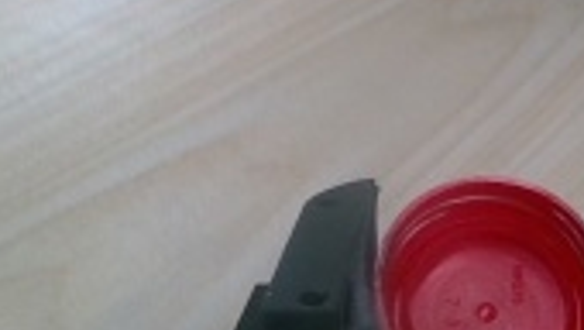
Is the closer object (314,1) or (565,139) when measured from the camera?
(565,139)

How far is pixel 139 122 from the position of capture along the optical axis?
0.576ft

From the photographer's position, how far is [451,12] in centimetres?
19.9

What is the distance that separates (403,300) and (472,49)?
4.44 inches

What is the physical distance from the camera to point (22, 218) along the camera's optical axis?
0.528ft

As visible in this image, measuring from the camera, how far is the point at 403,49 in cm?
19.0

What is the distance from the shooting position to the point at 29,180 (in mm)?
166

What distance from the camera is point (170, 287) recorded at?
15.1 centimetres

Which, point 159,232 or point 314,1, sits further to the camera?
point 314,1

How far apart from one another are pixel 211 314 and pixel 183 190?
0.098ft

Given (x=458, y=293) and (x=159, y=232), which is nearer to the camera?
(x=458, y=293)

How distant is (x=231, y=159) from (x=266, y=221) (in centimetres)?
1.8

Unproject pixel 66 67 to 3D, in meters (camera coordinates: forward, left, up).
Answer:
(0.185, 0.051, 0.022)

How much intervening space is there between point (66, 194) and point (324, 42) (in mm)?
71

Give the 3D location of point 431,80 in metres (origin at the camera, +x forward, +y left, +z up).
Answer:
(0.184, -0.035, 0.021)

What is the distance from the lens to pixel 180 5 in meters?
0.20

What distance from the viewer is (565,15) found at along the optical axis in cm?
19.9

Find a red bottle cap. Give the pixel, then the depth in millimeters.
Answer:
[492,297], 93 millimeters
